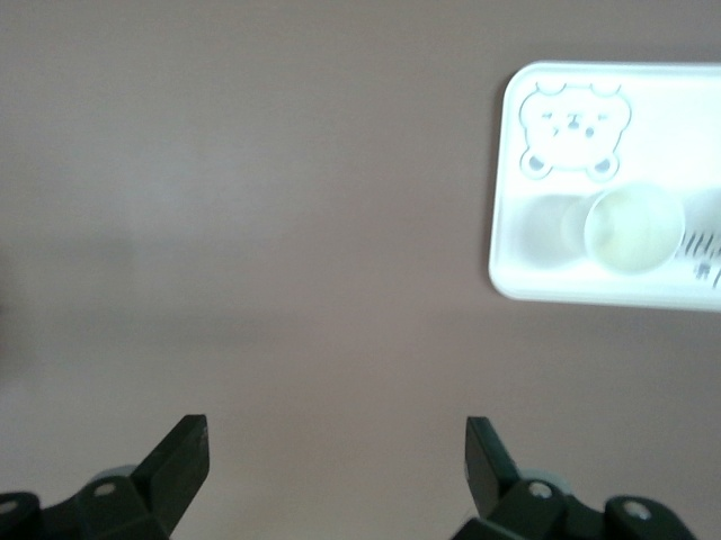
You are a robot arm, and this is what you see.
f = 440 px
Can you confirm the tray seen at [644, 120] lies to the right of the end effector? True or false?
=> true
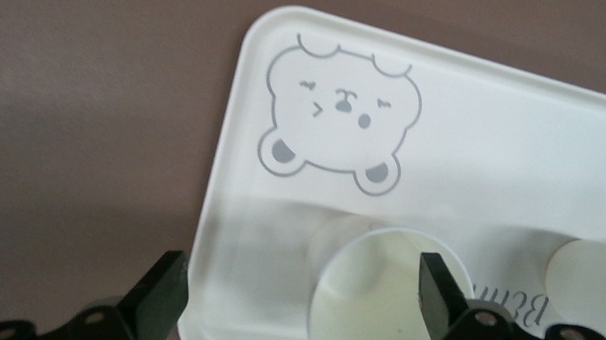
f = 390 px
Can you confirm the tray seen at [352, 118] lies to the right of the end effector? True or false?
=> true
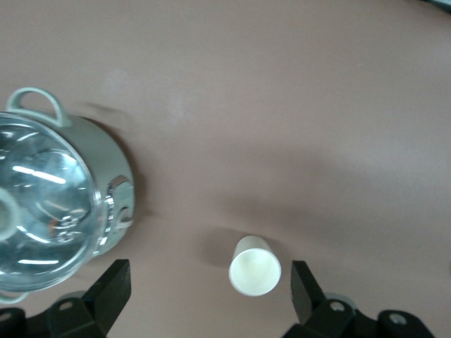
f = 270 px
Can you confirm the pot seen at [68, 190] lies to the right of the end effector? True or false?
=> false
